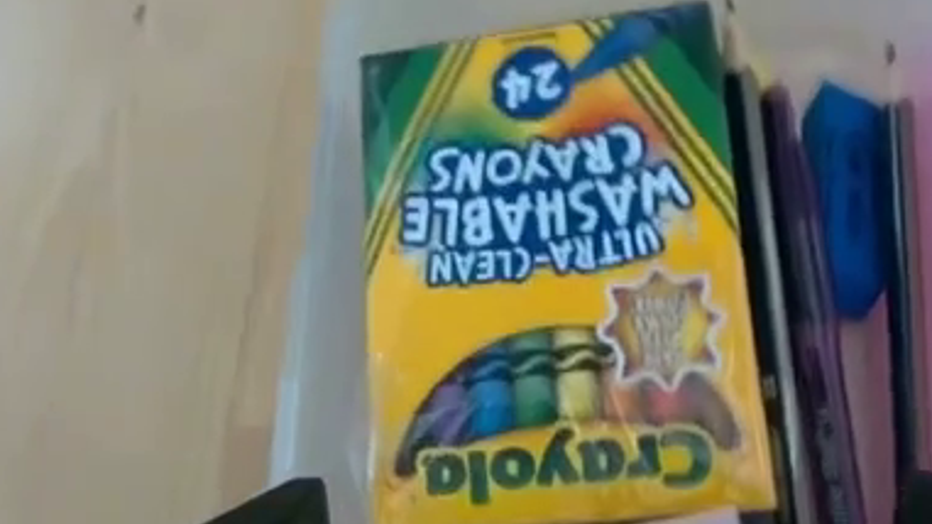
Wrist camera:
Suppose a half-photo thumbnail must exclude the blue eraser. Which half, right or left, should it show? left
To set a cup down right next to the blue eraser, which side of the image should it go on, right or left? right
